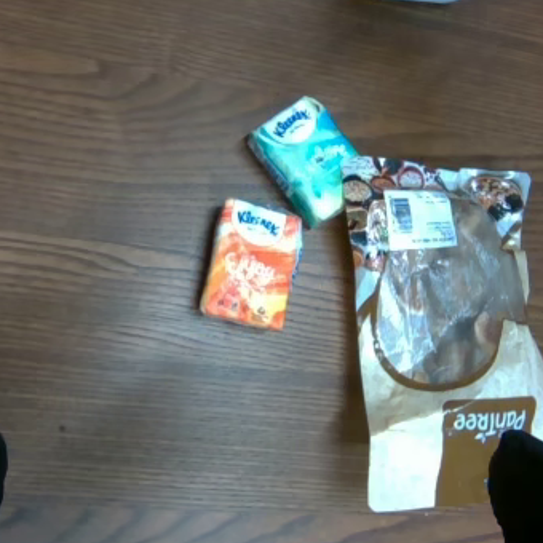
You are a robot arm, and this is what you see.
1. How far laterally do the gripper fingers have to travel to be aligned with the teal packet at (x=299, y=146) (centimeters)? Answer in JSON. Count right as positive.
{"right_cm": 3.6}
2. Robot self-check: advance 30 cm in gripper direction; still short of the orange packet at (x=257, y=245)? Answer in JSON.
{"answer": false}
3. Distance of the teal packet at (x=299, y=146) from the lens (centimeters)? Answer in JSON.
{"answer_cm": 33.8}
